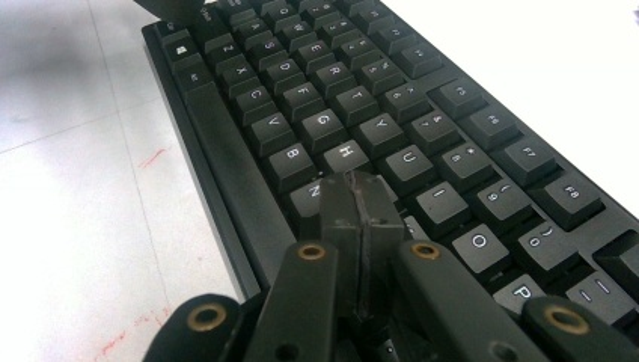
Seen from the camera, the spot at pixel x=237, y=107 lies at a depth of 5.7 in.
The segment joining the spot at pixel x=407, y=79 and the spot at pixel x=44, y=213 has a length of 6.7 in.
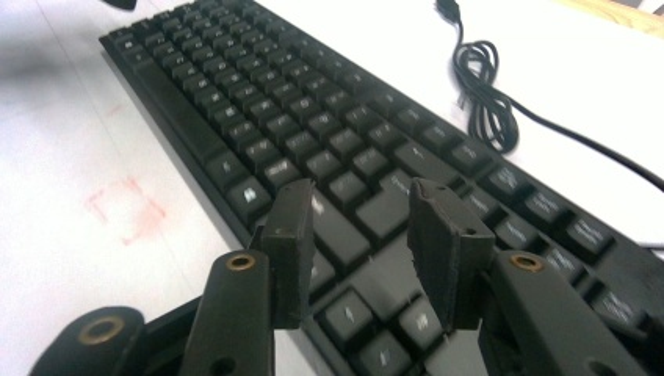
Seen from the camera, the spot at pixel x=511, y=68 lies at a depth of 10.1 in.
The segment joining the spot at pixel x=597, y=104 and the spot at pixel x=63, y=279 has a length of 13.0 in.
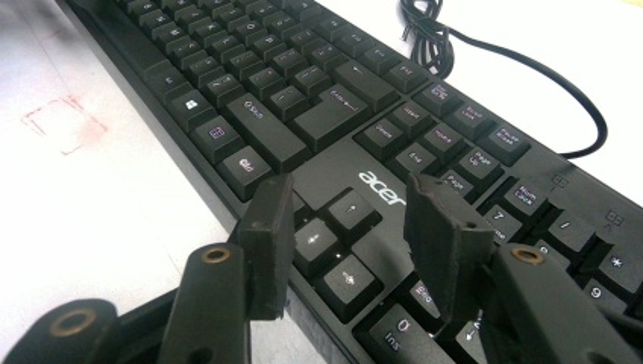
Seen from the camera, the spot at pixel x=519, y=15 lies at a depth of 10.2 in.
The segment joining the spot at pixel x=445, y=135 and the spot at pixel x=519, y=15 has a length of 7.3 in.
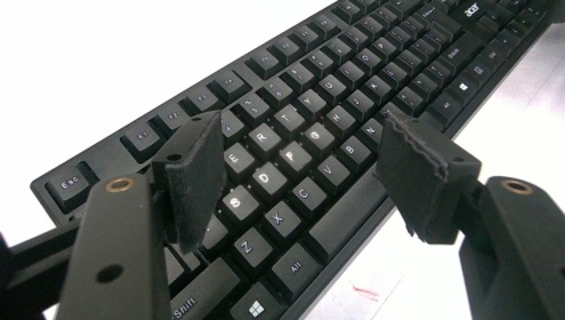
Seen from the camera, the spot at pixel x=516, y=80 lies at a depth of 9.1 in.
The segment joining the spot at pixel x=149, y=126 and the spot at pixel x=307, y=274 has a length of 4.2 in.
